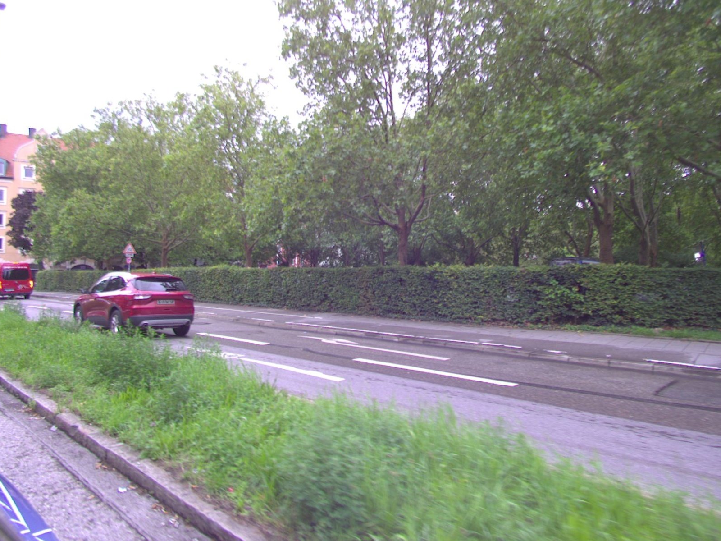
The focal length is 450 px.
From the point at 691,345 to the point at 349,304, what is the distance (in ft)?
35.6

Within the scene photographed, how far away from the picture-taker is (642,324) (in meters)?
12.0

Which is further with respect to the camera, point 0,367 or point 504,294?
point 504,294

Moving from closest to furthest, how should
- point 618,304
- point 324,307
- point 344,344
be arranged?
point 344,344
point 618,304
point 324,307

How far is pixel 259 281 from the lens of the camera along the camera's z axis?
21490 millimetres

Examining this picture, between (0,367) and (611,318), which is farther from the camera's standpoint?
(611,318)

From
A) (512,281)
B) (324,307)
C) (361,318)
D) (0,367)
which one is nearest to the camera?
(0,367)

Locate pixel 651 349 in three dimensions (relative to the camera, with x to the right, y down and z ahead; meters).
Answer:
(6.06, 1.60, 9.34)

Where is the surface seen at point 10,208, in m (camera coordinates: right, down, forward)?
(-52.14, -9.01, 67.07)

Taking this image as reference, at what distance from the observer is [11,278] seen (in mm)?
30584

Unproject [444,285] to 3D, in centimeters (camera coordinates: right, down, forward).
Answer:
(276, 48, 1477)

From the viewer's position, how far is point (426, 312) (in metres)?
15.4

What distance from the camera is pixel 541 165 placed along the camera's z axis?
12128 mm

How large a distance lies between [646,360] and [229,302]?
1916 centimetres

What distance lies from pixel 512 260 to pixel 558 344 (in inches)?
1621

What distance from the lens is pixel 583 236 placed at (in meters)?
48.2

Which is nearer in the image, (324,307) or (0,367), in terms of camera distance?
(0,367)

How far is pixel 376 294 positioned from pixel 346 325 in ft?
7.98

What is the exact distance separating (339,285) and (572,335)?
885cm

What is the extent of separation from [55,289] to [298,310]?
111 feet

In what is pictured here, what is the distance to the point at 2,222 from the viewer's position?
71.1m

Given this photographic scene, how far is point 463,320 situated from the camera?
14449mm

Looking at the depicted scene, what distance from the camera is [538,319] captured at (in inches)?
531
